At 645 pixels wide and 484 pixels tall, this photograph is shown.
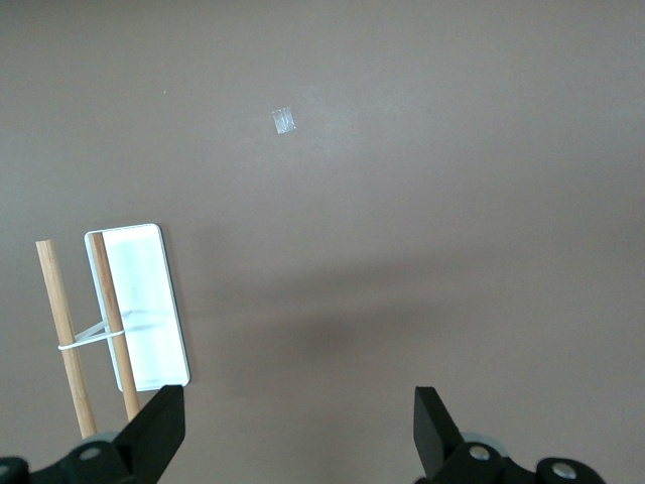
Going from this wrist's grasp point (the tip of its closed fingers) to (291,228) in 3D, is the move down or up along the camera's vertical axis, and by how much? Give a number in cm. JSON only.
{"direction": "up", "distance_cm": 8.7}

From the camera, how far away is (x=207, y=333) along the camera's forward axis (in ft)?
1.847

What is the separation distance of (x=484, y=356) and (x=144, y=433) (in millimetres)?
528

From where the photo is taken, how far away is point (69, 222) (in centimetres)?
54.7

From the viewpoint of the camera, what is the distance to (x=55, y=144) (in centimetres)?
53.2

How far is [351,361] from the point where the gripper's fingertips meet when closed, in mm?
413

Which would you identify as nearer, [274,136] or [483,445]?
[483,445]

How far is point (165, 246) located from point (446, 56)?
454 mm

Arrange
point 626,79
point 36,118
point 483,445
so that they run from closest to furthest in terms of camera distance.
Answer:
point 483,445, point 626,79, point 36,118

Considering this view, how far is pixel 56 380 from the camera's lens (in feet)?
1.906

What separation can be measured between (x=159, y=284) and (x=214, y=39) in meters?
0.339

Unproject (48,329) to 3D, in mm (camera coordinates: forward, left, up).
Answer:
(570, 408, -122)

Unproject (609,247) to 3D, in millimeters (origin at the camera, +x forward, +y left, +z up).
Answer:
(525, -385, -2)

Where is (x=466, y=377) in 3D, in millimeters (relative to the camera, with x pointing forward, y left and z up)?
(559, -202, -189)

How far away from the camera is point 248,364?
1.862ft

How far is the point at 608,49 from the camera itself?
1.610ft

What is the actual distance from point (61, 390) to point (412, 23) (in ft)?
2.359

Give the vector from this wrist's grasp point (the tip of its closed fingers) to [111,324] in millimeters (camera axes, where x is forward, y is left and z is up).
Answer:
(287, 239, -28)

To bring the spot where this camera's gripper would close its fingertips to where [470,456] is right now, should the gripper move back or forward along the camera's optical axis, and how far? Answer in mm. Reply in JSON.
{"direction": "back", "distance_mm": 62}

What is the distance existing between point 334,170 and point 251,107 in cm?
13.8

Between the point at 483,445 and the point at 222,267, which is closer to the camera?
the point at 483,445

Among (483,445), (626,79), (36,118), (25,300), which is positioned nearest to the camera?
(483,445)

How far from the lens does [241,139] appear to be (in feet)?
1.714

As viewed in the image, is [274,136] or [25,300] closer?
[274,136]

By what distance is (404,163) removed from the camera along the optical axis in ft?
1.704

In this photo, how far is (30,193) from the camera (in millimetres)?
543

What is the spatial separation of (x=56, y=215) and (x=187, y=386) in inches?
12.13
